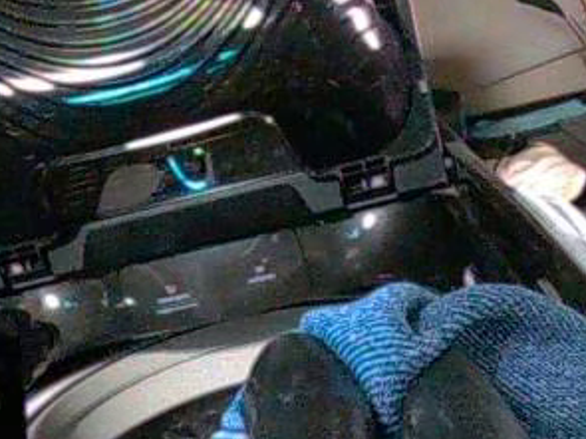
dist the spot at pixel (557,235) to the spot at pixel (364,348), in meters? Roughly 0.455 meters.
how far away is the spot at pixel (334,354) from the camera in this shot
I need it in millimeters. The depth is 87 millimeters.
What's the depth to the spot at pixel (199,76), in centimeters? It's roughly 68.4 centimeters from the lens.
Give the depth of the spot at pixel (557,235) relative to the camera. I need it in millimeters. It's 511 millimeters away.
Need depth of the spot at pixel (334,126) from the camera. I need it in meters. About 0.697 meters from the camera.
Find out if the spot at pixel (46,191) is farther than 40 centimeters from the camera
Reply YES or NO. YES
